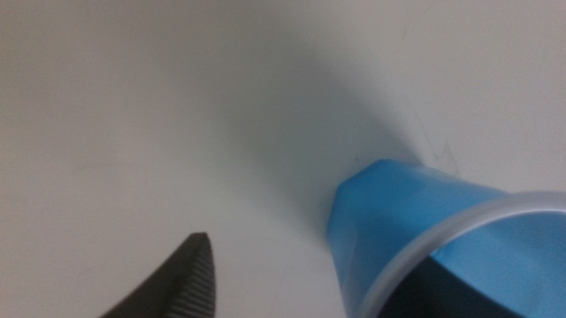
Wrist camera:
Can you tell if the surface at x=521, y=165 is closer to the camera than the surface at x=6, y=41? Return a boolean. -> false
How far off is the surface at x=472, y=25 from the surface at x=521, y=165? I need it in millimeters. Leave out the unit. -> 59
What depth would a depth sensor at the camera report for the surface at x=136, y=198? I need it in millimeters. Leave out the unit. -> 143
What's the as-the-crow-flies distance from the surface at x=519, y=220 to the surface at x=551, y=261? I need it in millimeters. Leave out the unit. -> 23
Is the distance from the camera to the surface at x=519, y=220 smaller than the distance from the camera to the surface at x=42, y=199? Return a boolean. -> false
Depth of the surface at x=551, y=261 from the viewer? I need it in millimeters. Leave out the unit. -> 163
